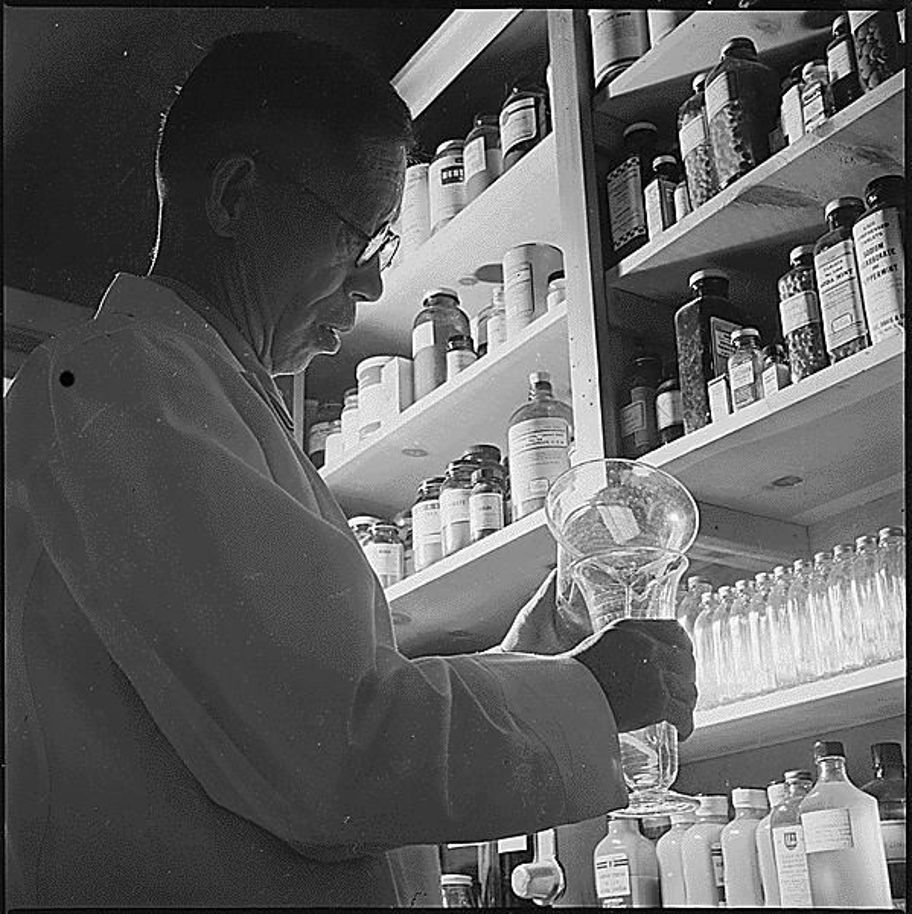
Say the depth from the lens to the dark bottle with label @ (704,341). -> 91.4 in.
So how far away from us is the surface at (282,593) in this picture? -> 58.7 in.
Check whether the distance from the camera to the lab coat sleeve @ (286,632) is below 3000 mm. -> Yes.
